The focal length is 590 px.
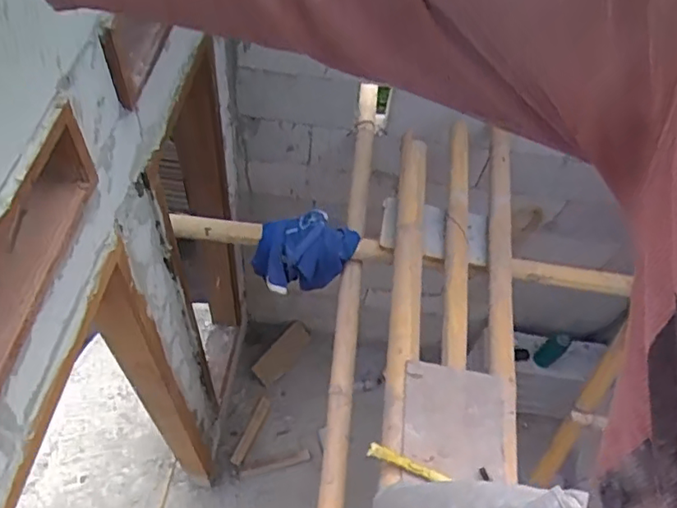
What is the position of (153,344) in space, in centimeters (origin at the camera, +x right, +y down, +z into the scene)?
(-45.0, 21.9, 140.8)

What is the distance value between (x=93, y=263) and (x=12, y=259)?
24.1 cm

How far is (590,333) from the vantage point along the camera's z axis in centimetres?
267.4

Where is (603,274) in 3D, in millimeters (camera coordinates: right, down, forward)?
(697, 56, 1600)

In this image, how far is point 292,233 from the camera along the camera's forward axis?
1537 millimetres

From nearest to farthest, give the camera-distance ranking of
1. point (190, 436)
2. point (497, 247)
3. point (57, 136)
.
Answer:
point (57, 136), point (497, 247), point (190, 436)

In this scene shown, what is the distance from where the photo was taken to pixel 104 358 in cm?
273.5

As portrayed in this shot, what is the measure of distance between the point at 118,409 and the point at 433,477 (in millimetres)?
1968

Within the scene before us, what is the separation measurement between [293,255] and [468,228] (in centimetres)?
48.1

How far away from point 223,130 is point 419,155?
0.670m

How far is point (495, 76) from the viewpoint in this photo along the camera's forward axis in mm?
373

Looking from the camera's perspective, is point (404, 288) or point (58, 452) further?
point (58, 452)

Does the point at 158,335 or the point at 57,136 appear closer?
the point at 57,136

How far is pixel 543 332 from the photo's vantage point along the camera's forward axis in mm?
2570

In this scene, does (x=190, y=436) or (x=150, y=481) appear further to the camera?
(x=150, y=481)

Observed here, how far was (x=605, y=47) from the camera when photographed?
0.970 feet

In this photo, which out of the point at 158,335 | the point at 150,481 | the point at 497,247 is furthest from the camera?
the point at 150,481

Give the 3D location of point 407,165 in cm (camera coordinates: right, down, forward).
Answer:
(19.4, -25.1, 169.1)

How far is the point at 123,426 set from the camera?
2.691 metres

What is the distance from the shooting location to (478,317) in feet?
5.029

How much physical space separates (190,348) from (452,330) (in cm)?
81.4

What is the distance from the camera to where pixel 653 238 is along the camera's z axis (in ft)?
0.960

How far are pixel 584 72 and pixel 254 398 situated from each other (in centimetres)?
259.1
